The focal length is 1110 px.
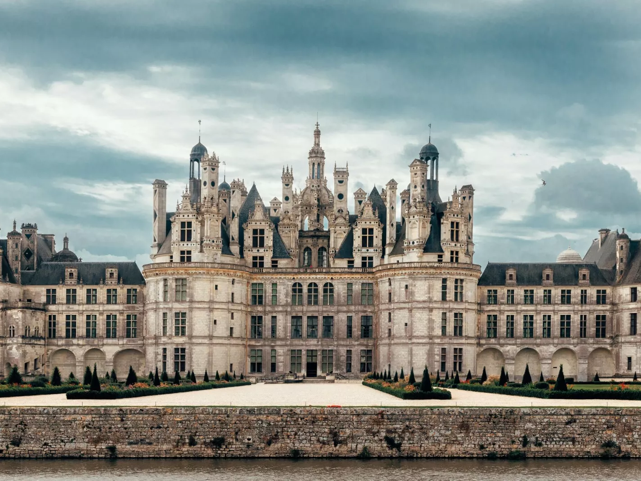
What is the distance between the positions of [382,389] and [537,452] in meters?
21.7

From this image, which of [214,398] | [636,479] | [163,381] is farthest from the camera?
[163,381]

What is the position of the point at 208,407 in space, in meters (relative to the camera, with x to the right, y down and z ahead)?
(-5.65, 8.40, 55.80)

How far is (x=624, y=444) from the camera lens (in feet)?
181

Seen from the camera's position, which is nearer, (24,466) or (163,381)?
(24,466)

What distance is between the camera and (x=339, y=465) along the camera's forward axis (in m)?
53.3

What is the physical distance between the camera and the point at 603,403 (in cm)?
5982

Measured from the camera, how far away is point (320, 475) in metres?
50.5

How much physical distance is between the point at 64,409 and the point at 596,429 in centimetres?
2682

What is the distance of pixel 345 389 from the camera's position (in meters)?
79.4

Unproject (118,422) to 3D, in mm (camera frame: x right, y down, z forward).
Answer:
(-10165, 9159, 55852)

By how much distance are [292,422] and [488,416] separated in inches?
387

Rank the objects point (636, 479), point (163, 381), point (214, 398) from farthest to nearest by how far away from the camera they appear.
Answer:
point (163, 381) → point (214, 398) → point (636, 479)

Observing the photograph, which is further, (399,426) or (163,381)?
(163,381)

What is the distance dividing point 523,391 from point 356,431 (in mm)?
15325

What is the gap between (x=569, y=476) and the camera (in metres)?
50.6

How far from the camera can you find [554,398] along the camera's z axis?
62.8m

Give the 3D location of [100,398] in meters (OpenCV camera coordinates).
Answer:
(-12.53, 9.01, 63.22)

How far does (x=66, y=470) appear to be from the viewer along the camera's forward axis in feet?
171

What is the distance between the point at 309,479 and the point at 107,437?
1186 centimetres

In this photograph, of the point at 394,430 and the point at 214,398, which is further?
the point at 214,398

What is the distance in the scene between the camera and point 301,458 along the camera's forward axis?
180 feet

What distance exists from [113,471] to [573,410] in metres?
22.7
